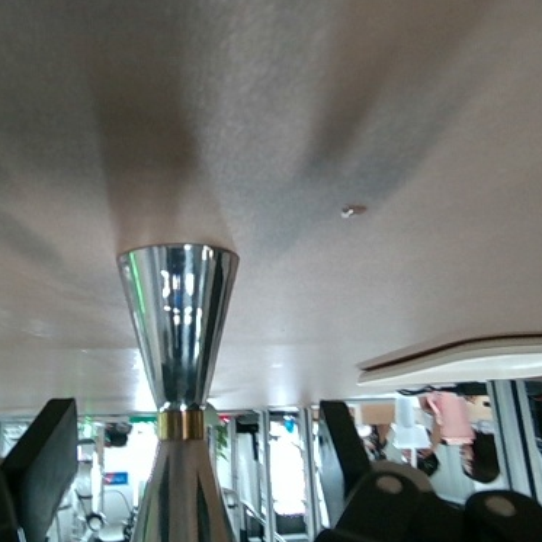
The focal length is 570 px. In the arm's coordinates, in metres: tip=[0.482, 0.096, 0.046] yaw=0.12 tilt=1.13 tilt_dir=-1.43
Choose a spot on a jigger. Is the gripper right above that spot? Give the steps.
Jigger: at (179, 358)
Spot straight below the gripper: (195, 445)
Offset right in the image ~ -0.004 m
Offset up in the image ~ -0.002 m
Image right, in the arm's axes = (cos(yaw), sin(yaw)) = (cos(0.12), sin(0.12)) = (0.993, 0.120)
Image up, in the arm's axes = (-sin(yaw), cos(yaw)) = (-0.120, 0.993)
Move = offset right * image right + offset up * image up = -0.004 * (0.993, 0.120) + (-0.002) * (-0.120, 0.993) = (-0.004, -0.002) m
New position = tip + move = (0.482, 0.096) + (-0.004, -0.002) = (0.478, 0.094) m
Distance to move = sqrt((-0.004)**2 + (-0.002)**2) = 0.004 m
Lined up (within 0.02 m)? 0.004 < 0.02, so yes
